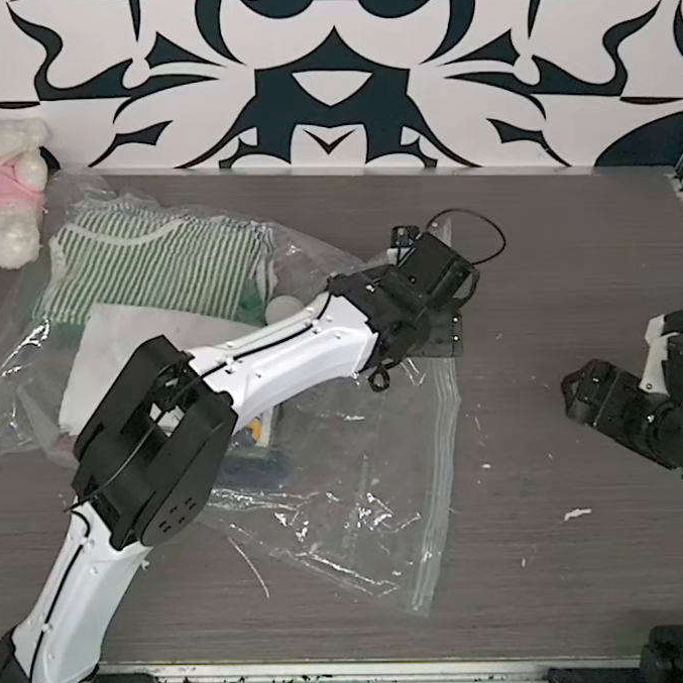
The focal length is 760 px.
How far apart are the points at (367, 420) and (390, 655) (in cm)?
26.1
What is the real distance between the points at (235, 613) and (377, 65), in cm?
74.9
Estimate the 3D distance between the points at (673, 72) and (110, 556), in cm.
101.8
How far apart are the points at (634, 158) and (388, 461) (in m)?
0.69
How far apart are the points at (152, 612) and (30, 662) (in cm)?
20.8
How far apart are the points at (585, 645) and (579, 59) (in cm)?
77.0
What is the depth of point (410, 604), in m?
0.79
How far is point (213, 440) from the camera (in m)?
0.51
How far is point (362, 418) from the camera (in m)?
0.95
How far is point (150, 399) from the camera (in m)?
0.54
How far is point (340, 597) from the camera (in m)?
0.82
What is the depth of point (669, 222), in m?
1.20
